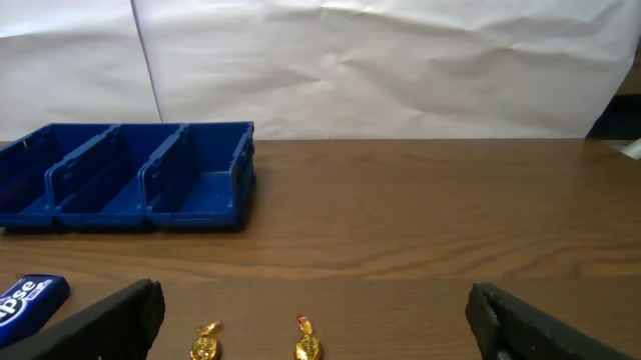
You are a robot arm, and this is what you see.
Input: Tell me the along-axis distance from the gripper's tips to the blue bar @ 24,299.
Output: 4.5 in
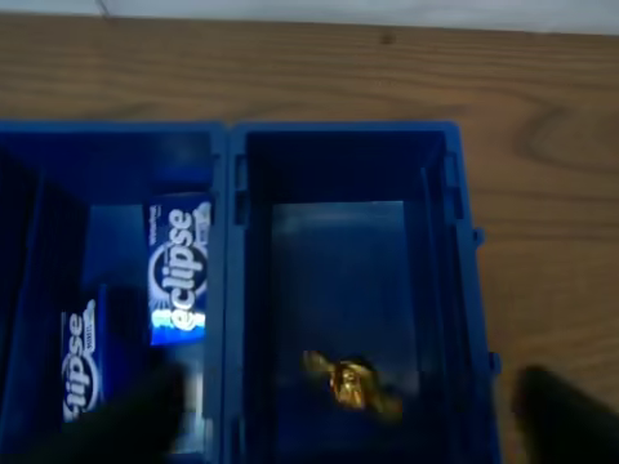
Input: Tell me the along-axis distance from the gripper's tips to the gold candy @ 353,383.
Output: 3.1 in
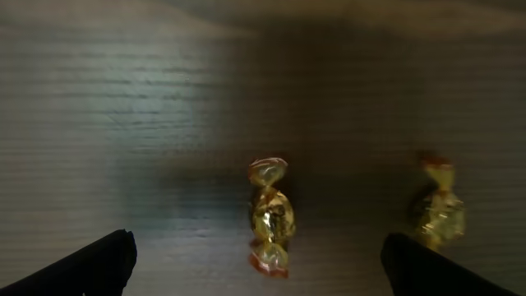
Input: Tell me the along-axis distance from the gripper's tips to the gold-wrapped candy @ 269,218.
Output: 0.6 in
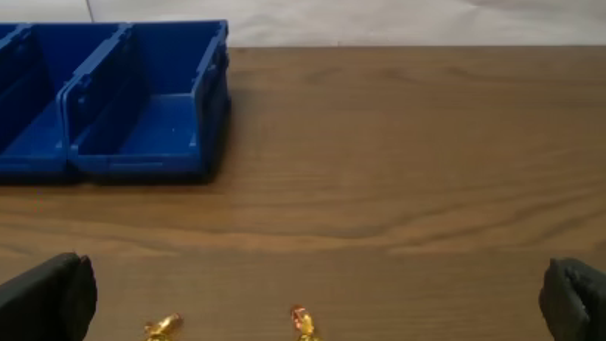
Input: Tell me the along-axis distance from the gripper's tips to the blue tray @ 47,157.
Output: 8.7 in
